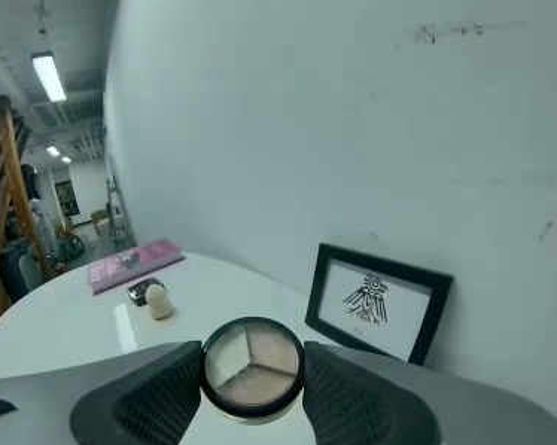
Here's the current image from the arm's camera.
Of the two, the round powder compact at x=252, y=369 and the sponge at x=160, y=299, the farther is the sponge.
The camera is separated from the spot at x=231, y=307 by 13.6 inches.
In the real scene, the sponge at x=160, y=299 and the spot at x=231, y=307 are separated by 4.6 inches, point to point.
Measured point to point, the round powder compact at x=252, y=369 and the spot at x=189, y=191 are 24.1 inches apart.
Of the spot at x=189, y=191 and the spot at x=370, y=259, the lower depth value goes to the spot at x=370, y=259.
